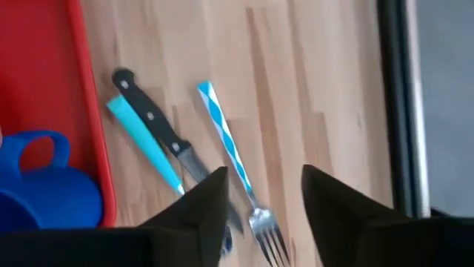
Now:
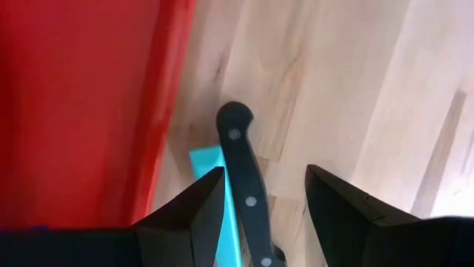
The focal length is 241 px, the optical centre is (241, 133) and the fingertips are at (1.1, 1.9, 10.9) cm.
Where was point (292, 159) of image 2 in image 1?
[174, 77]
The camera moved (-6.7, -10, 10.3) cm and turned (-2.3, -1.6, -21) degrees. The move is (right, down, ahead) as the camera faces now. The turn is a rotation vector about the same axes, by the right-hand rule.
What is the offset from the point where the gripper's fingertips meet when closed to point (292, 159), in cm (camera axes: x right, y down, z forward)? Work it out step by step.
Match in image 1: (174, 77)
Lens distortion: small
Corrected for the turn = (174, 77) rotated by (2.3, 1.6, 21) degrees = (207, 48)
Shift in y = 48 - 159 = -111 px
Pixels from centre = 48 - 133 = -85 px
Depth = (focal length · move down - pixels from centre · move ahead) / shift = (241 · (-10) - (-85) · 10.3) / (-111) = (-2410 - (-875.5)) / (-111) = -1534.5 / (-111) = 13.8 cm
Right of the camera = (x - centre x) · depth / focal length = (292 - 241) · 13.8 / 241 = 2.9 cm
Down from the camera = (y - centre y) · depth / focal length = (159 - 133) · 13.8 / 241 = 1.5 cm
Offset = (right, down, depth) - fingertips = (2.9, 1.5, 13.8) - (1.1, 1.9, 10.9) = (1.8, -0.4, 2.9) cm
Between the fingers? no
